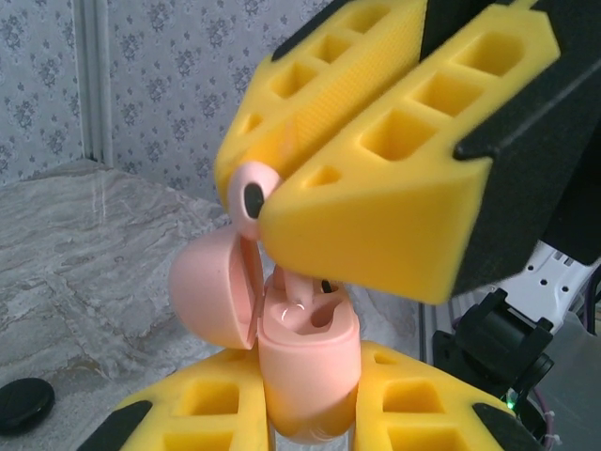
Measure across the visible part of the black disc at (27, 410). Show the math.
True span ≈ 4.5 cm
Edges: (27, 378), (27, 431)
Span in the image = 431 − 378 = 53 px
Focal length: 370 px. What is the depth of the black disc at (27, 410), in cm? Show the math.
Depth = focal length × true span ÷ span in the image = 370 × 4.5 ÷ 53 = 31.4 cm
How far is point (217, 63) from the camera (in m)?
0.671
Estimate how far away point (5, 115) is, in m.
0.599
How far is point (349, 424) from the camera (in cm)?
7.0
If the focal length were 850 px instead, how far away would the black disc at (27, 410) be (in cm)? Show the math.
Depth = focal length × true span ÷ span in the image = 850 × 4.5 ÷ 53 = 72.2 cm
